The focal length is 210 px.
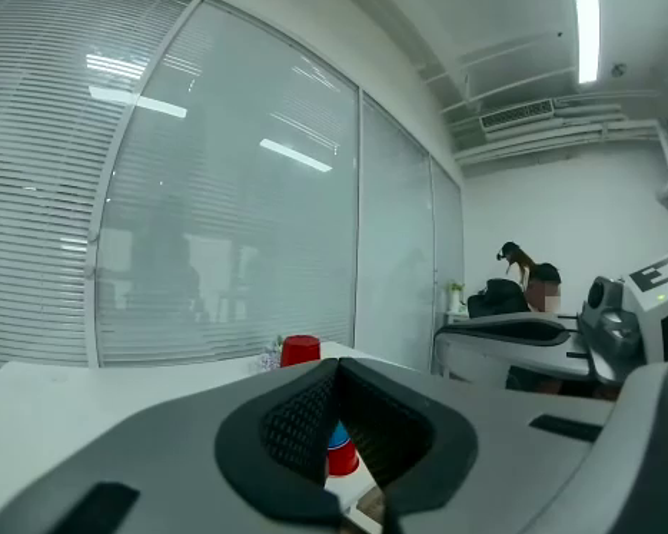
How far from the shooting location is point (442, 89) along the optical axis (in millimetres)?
2191

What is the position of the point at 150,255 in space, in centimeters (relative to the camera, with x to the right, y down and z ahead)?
(-54.5, -2.9, 52.8)

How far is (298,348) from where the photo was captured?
0.260 m

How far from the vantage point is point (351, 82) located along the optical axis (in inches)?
45.17

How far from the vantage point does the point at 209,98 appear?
603mm

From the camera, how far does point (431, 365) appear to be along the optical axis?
1.941 metres

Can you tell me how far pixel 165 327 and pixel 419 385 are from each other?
74.4cm

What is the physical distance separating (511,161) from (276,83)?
322.5 centimetres

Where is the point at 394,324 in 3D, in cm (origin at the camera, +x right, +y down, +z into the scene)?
(40.9, 39.2, 142.7)

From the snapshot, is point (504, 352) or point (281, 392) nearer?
point (281, 392)

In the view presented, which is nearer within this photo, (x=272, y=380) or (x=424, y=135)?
(x=272, y=380)

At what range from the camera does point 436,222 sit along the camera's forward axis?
2.020 metres

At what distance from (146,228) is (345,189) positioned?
901 millimetres

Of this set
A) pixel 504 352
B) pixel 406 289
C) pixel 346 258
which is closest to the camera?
pixel 504 352

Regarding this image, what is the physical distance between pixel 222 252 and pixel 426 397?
0.747 m

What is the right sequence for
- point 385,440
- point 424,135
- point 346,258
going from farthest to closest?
1. point 424,135
2. point 346,258
3. point 385,440

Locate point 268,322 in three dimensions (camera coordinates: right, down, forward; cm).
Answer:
(-25.4, 21.8, 80.7)

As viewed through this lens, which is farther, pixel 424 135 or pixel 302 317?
pixel 424 135

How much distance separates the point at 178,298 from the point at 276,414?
2.302 feet

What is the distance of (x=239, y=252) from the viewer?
0.727 metres

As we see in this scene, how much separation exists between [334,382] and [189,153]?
80.9cm

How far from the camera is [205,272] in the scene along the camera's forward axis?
64.6 cm

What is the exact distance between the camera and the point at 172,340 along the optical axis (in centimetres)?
56.9
